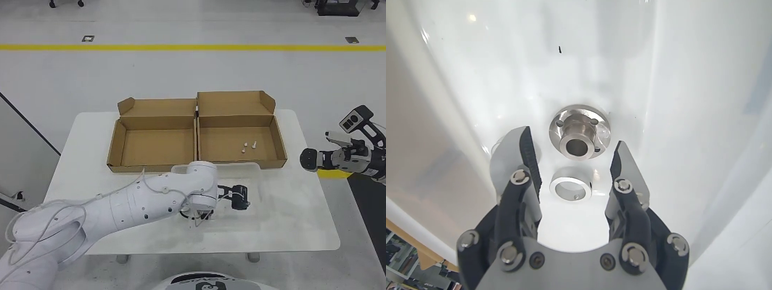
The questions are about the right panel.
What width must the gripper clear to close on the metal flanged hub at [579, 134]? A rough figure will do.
6 cm

